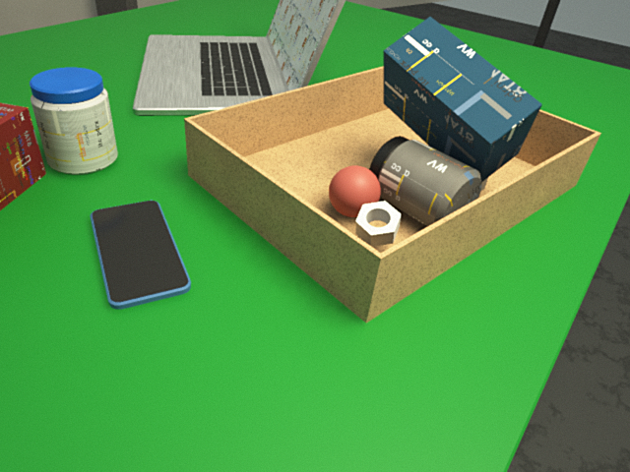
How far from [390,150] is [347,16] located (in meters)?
0.838

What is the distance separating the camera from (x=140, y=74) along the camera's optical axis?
2.695 feet

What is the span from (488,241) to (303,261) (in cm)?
21.1

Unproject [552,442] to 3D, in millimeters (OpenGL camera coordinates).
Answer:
(532, -463, -1148)

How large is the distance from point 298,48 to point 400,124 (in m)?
0.204

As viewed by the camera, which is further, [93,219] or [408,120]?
[408,120]

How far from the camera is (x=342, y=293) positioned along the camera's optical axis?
453 mm

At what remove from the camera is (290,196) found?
45.8 cm

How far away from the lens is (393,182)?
0.543 metres

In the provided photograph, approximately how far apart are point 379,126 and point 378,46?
40.3 cm

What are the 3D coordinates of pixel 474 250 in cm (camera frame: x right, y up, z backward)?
(16.8, -1.5, -53.5)

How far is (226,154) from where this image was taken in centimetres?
51.8

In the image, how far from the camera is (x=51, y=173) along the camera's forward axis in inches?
22.93

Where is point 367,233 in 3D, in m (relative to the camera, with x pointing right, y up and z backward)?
(0.051, 0.002, -0.484)

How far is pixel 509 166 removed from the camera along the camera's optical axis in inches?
27.16

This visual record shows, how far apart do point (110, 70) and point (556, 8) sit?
7.796 ft

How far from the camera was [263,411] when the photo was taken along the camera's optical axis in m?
0.363

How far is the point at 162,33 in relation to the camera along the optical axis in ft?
3.384

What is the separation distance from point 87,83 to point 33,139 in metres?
0.088
